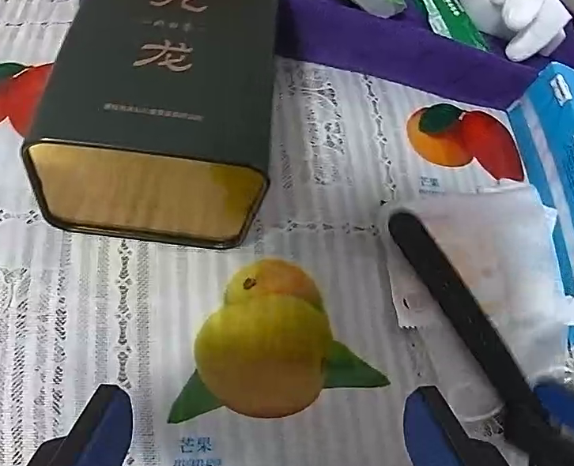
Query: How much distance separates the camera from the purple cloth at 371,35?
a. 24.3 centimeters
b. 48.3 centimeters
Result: a
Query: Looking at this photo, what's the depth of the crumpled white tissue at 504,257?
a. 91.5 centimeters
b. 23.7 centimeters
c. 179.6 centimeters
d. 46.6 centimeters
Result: b
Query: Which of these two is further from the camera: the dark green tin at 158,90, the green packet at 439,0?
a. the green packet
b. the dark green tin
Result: a
